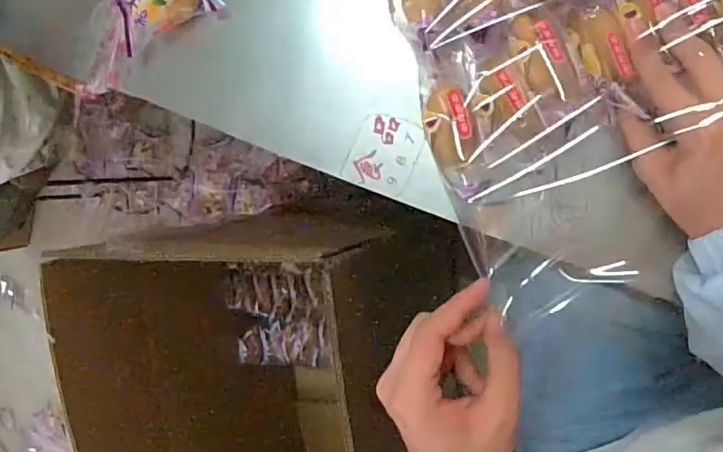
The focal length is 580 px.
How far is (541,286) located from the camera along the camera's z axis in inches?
16.96

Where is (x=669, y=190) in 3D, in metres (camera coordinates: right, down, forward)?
(0.175, -0.020, 0.295)

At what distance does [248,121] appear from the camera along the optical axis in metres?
0.445

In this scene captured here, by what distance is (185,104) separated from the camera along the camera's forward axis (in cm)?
46.1

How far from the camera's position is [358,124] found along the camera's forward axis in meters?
0.417

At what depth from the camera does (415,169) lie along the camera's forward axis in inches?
15.99

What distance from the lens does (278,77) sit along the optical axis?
435mm

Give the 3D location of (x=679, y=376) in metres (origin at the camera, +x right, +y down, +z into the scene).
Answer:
(0.242, 0.123, 0.389)

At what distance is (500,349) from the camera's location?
32.0cm

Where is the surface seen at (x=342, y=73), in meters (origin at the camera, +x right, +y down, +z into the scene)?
(-0.017, -0.112, 0.420)

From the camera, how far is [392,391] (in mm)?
322

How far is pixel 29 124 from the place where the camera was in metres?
0.669
